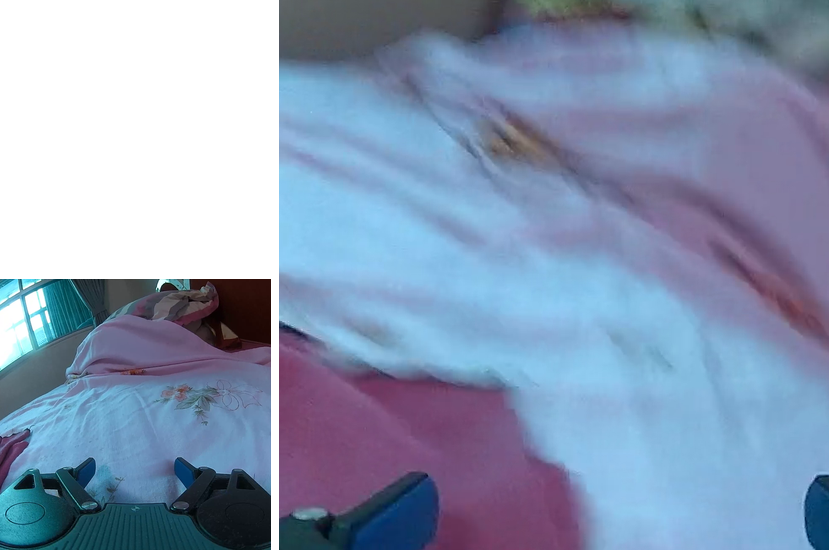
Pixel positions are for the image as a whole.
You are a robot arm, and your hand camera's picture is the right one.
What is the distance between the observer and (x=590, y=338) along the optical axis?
42.3cm

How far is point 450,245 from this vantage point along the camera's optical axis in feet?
1.609

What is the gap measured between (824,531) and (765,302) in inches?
16.97

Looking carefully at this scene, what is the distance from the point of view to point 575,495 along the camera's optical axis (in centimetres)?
28.8

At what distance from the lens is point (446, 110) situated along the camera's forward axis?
77.0 cm

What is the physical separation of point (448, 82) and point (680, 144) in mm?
364

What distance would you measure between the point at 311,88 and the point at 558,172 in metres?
0.403

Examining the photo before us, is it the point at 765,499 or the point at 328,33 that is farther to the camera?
the point at 328,33

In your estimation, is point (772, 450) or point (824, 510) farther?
point (772, 450)

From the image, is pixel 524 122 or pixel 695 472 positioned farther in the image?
pixel 524 122

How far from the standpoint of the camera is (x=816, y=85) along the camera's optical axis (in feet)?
1.980

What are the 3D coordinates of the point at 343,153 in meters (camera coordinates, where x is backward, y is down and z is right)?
(-0.602, -0.125, -0.214)

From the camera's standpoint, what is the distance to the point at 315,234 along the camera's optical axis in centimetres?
45.1

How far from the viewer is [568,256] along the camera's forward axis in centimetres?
52.2

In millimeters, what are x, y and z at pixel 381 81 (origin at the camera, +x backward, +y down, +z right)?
(-888, -292, -262)

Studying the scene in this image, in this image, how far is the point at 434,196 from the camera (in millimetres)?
564

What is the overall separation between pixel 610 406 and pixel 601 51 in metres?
0.451
